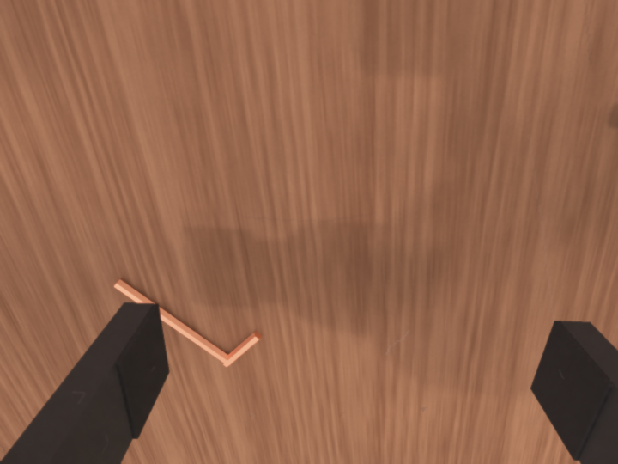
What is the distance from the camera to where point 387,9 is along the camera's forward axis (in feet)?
0.345

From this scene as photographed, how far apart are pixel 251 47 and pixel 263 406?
5.53 inches

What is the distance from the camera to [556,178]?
12.2 cm

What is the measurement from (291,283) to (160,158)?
0.199 feet

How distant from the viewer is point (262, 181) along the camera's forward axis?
0.418 feet

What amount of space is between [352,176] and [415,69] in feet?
0.115

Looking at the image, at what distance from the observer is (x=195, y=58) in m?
0.113

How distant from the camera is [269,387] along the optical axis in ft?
0.547

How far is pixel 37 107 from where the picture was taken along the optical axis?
0.121 m

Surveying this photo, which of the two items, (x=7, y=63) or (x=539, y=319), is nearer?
(x=7, y=63)

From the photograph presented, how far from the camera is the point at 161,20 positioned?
0.357ft

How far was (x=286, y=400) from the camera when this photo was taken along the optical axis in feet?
0.556

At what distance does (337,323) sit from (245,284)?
38 mm

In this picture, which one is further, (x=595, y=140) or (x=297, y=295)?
(x=297, y=295)

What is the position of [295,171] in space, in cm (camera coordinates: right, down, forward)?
(-0.4, -1.9, 12.5)

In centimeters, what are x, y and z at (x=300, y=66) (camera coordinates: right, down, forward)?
(-0.2, -4.7, 11.2)

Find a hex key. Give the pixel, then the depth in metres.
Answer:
[188, 330], 0.152 metres

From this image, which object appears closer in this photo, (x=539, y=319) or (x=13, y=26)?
(x=13, y=26)
